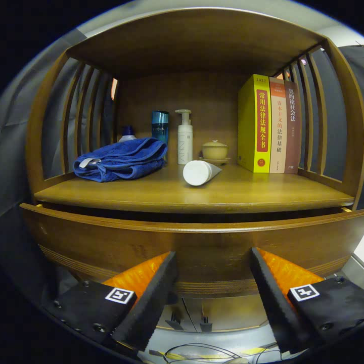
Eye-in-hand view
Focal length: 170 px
Of the drawer near <199, 242> and the bench near <194, 195>, the camera is closer to the drawer.
The distance between the lens and the point at <197, 237> is 12.6 cm.
Between the drawer near <199, 242> and the bench near <194, 195>, the distance is 8.5 cm.
The nearer to the camera, of the point at <151, 190> and the point at <335, 111>, is the point at <151, 190>.
The camera's distance to the point at <231, 89> is greater than its distance to the point at <227, 247> by 30.3 cm.
The point at <323, 138> lies at roughly 21.6 cm from the camera.
In camera coordinates, the point at <170, 181> has a depth of 27.7 cm.
